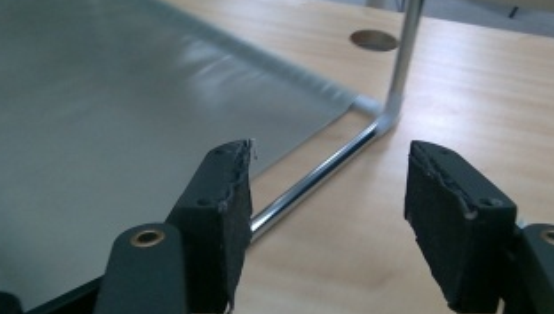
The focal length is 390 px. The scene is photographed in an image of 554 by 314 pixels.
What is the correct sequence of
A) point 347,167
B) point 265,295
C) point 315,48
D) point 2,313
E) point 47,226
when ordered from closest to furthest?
1. point 2,313
2. point 265,295
3. point 47,226
4. point 347,167
5. point 315,48

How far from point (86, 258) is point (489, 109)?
0.967ft

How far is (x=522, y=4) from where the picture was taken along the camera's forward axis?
131.6 centimetres

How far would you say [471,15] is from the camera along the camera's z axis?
2.13 m

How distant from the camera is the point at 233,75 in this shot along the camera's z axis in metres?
0.33

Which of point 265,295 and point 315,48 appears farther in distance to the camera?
point 315,48

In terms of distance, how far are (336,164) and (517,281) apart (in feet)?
0.60

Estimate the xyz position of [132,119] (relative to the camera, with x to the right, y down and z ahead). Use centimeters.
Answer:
(-10.2, -2.7, 28.0)

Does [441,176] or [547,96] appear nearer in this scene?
[441,176]

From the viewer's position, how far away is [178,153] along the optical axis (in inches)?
9.99

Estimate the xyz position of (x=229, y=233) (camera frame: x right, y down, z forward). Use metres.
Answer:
(-0.009, 0.015, 0.077)

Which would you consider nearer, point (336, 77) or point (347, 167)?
point (347, 167)

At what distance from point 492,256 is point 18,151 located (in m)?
0.28

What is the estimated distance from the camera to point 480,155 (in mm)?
256

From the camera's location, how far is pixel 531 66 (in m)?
0.35

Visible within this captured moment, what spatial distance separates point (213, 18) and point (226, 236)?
0.38 meters

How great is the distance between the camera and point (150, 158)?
9.84 inches

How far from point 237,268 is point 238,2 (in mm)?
417

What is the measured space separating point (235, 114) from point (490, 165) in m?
0.18

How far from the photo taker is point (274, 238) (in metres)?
0.20

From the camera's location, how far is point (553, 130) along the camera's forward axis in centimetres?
27.7

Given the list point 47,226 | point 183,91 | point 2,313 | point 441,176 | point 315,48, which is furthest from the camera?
point 315,48

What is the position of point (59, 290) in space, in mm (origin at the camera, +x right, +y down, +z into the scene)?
(-101, 62, 185)
